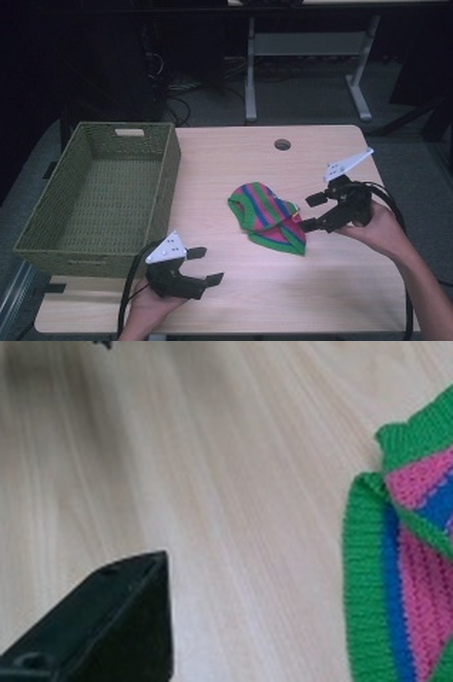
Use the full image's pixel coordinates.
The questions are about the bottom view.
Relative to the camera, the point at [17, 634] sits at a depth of 29.0 cm.
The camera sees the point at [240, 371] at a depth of 32.3 cm.
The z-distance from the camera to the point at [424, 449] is 22.5 cm.
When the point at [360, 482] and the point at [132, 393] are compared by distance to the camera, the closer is the point at [360, 482].
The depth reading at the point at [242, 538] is 26.8 cm.
